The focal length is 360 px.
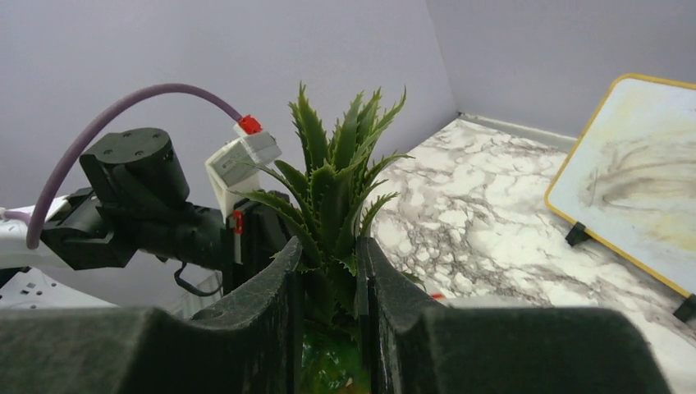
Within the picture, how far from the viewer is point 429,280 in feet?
1.869

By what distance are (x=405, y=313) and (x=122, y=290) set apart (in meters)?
0.853

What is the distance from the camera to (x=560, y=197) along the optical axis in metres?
0.533

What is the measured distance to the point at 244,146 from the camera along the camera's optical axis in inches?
10.58

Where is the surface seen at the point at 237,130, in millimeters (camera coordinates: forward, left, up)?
(288, 92, 56)

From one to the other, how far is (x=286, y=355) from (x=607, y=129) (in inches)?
22.15

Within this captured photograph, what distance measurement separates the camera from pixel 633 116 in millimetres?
461

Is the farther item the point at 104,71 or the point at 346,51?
the point at 346,51

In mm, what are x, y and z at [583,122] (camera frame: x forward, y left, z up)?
(642, -425, 140)

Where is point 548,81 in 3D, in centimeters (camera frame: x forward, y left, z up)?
(65.6, -36.8, 21.9)

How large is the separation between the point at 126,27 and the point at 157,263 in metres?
0.460

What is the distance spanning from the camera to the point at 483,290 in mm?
516

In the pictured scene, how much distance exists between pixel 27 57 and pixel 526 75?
853 millimetres

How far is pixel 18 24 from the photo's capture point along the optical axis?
20.53 inches

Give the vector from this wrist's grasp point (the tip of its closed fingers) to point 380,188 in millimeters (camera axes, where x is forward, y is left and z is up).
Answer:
(664, -75, 44)

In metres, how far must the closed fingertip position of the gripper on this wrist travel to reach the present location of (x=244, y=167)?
0.152

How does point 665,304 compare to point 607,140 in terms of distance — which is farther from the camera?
point 607,140

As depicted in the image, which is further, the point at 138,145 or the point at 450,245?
the point at 450,245

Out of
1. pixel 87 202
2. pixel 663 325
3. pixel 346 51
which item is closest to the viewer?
pixel 87 202

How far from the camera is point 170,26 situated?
607mm

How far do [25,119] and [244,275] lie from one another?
537mm

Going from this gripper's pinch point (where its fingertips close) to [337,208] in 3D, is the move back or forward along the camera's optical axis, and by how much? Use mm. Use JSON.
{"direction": "back", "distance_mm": 27}

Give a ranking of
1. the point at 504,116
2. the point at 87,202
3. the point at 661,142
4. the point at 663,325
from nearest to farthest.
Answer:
1. the point at 87,202
2. the point at 663,325
3. the point at 661,142
4. the point at 504,116

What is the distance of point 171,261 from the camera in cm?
77.2

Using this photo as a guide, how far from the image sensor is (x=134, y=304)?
0.767 meters

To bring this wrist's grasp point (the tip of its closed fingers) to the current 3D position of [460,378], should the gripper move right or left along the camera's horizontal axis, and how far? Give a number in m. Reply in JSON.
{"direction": "right", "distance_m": 0.017}

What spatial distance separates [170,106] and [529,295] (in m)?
0.673
